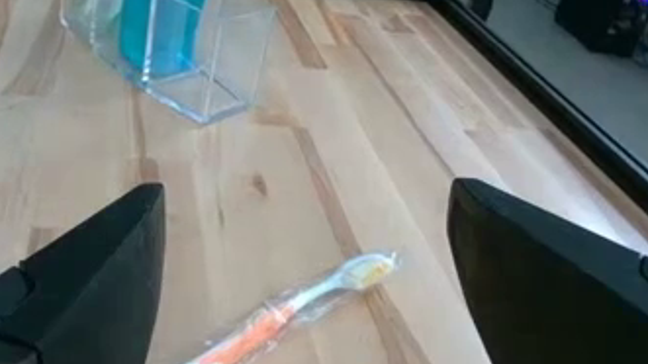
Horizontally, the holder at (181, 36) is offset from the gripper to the left.
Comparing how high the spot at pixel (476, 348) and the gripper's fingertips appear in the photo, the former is lower.
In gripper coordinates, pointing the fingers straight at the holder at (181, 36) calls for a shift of 2.7 in left and 2.3 in down.
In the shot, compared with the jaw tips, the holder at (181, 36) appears higher.
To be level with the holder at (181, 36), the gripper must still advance 14.1 in.
